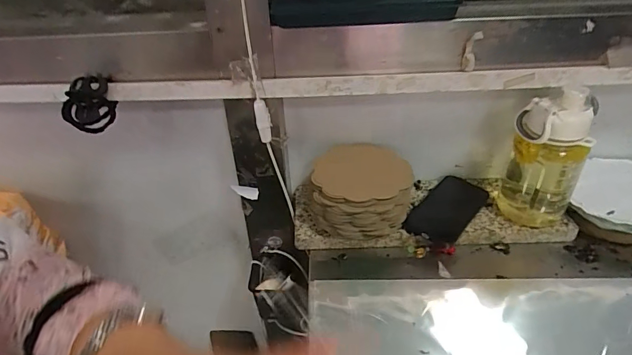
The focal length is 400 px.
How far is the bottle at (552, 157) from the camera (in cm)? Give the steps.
Endpoints: (570, 86), (534, 228)
Physical span ≈ 20.0 cm
Span in the image = √((570 - 534)² + (228 - 86)²) = 146 px
Depth = focal length × physical span / span in the image = 400 × 20.0 / 146 = 54.8 cm
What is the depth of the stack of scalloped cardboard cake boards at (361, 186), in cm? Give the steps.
Endpoints: (309, 187), (412, 187)
Physical span ≈ 14.9 cm
Span in the image = 412 - 309 = 103 px
Depth = focal length × physical span / span in the image = 400 × 14.9 / 103 = 57.9 cm
